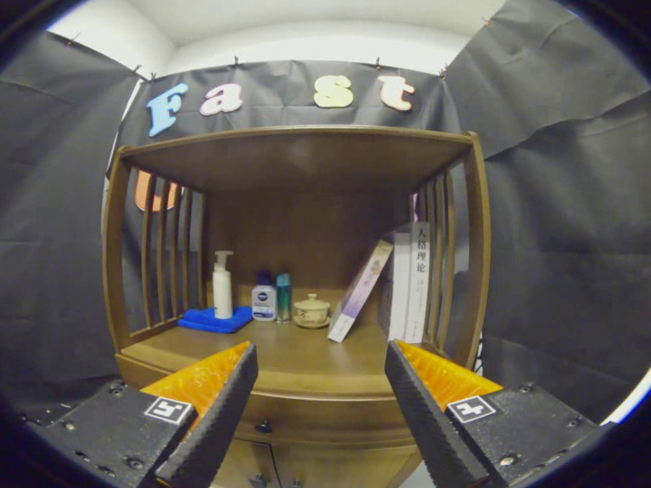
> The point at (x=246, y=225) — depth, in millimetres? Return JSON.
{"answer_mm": 662}
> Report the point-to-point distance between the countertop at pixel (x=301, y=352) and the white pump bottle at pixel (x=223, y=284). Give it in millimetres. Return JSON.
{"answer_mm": 277}
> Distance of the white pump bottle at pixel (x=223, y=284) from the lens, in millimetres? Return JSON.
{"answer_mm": 582}
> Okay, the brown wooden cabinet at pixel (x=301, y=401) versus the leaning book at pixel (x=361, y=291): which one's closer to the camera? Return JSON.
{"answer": "brown wooden cabinet"}
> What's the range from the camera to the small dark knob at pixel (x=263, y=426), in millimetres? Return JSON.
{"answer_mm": 264}
